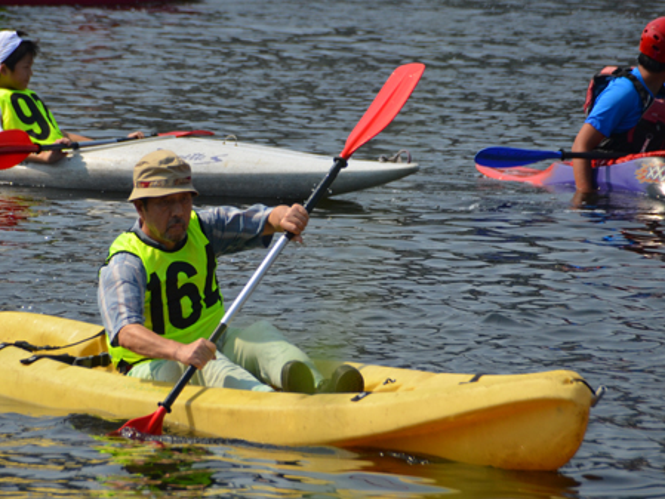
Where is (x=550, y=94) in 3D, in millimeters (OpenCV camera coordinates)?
(2374, -1696, 25946)

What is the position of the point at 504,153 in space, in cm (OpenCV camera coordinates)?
(137, -77, 1893)

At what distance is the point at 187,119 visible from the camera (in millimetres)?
23044

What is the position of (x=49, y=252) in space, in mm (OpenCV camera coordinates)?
(-1722, 18, 14436)

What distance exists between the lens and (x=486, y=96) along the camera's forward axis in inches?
1013

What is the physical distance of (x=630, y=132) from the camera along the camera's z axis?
16831 mm

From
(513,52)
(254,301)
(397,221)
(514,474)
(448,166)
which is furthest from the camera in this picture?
(513,52)

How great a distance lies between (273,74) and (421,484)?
2005cm

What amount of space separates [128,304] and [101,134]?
12.9 meters

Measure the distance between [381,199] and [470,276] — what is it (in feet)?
13.7

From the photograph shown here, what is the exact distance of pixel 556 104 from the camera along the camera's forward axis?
24945 millimetres

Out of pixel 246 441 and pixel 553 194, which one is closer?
pixel 246 441

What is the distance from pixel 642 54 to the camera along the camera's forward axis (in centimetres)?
1574

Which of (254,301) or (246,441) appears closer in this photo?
(246,441)

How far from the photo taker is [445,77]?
27868 millimetres

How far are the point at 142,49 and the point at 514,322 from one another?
1922 cm

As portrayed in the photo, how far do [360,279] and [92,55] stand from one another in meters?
16.5

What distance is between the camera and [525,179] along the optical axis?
18869 millimetres

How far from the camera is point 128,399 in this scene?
29.6ft

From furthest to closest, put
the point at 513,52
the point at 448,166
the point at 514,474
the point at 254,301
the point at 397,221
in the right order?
1. the point at 513,52
2. the point at 448,166
3. the point at 397,221
4. the point at 254,301
5. the point at 514,474

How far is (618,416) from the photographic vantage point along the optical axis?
370 inches

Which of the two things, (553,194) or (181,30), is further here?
(181,30)

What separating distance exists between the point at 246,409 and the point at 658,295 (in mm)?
4876
